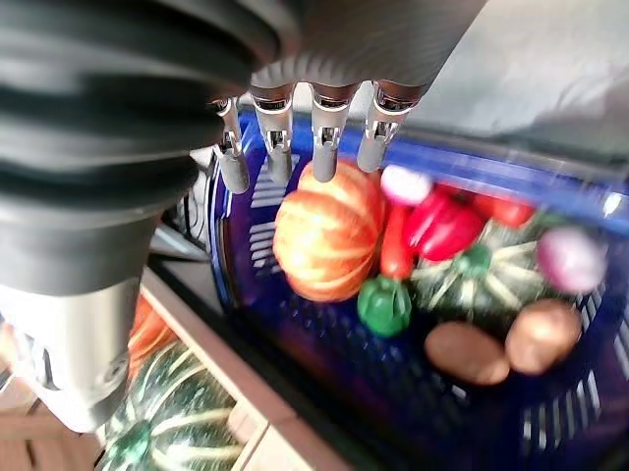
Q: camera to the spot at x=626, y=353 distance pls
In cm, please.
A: 26.8 cm
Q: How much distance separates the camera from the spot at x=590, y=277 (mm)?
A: 290 mm
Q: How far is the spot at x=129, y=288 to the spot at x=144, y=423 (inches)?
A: 15.9 in
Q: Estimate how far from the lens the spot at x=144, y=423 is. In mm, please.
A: 384 mm
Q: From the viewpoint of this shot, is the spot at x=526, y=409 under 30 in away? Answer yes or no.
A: yes
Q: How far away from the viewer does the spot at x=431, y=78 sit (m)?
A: 0.099 m
